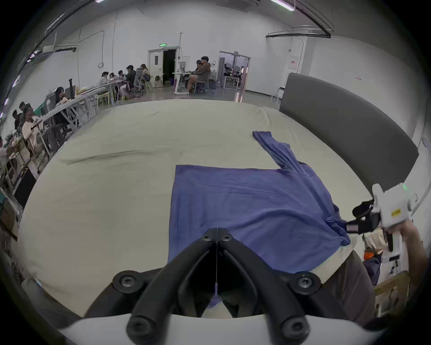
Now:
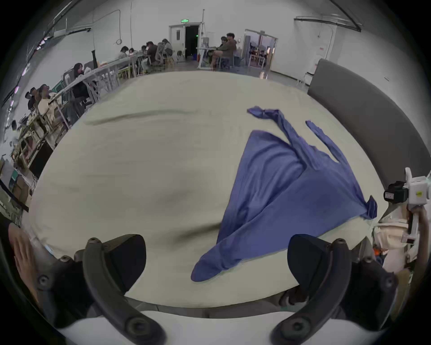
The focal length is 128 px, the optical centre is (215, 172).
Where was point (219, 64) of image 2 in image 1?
[195, 89]
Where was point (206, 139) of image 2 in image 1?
[163, 183]
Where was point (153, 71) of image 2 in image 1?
[131, 98]
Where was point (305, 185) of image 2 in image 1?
[270, 221]
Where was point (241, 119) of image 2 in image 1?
[202, 154]
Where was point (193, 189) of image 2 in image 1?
[149, 240]
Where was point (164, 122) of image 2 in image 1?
[126, 166]
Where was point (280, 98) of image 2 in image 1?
[248, 121]
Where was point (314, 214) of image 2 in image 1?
[282, 252]
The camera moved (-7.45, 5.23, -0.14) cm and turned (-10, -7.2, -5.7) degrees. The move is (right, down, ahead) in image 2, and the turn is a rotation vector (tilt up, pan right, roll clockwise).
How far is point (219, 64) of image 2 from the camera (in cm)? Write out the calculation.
Match in image 1: (195, 89)
Lens distortion: too large to triangulate
Depth ~ 321.5 cm
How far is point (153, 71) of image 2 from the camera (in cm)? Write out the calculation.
Match in image 1: (131, 98)
Lens distortion: too large to triangulate
Depth ~ 309.4 cm
